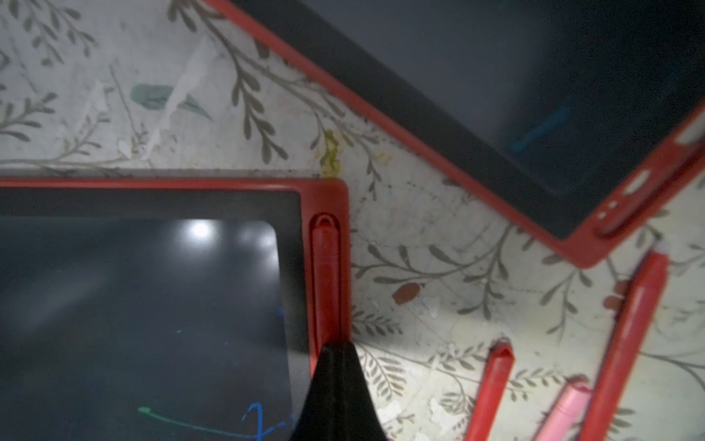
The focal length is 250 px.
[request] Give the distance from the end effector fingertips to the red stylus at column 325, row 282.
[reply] 3.2 centimeters
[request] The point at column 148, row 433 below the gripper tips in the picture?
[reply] yes
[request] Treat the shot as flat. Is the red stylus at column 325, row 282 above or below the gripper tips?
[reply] above
